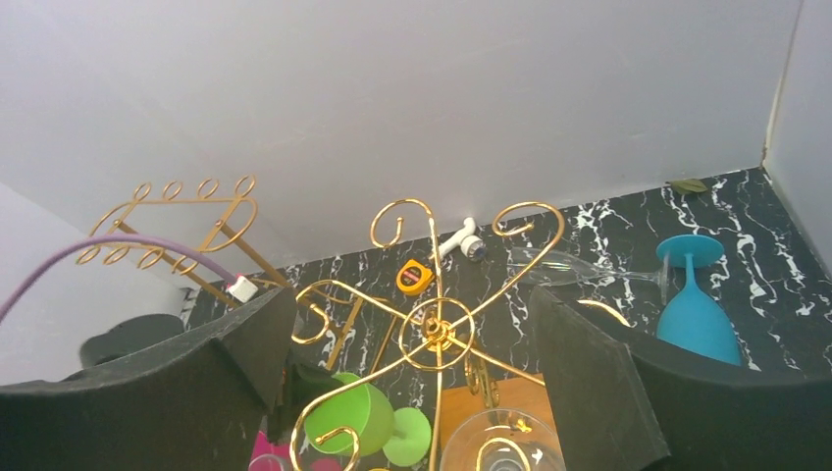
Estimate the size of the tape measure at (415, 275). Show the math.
Physical span ≈ 5.9 cm
Edge pixels: (402, 292), (424, 265)
Apparent span = sqrt((424 - 402)^2 + (292 - 265)^2) = 35 px
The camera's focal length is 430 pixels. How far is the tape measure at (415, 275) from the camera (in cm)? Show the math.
Depth = focal length * physical span / apparent span = 430 * 5.9 / 35 = 72.5 cm
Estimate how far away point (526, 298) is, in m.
0.648
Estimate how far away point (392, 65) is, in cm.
54.3
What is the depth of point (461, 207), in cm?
74.4
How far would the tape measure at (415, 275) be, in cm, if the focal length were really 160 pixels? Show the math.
Depth = focal length * physical span / apparent span = 160 * 5.9 / 35 = 27.0 cm
